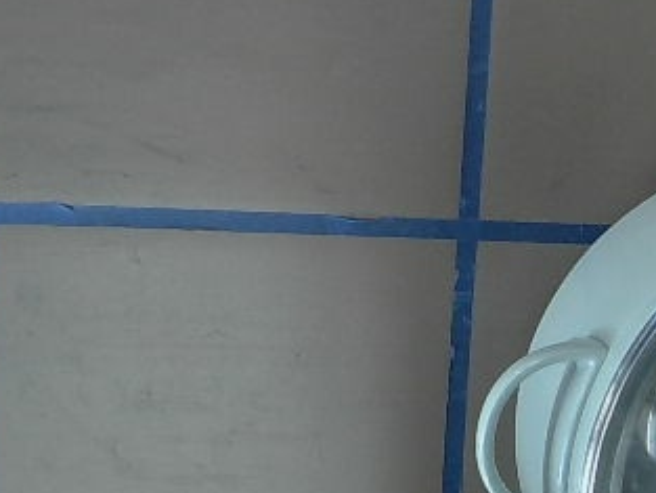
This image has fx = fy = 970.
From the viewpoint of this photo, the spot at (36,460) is 47.4 cm away.
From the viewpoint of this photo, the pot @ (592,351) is 34.5 cm away.
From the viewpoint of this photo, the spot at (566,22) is 44.9 cm away.
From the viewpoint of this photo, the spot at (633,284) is 35.5 cm away.
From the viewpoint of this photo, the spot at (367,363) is 46.6 cm away.
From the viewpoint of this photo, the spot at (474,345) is 46.5 cm away.
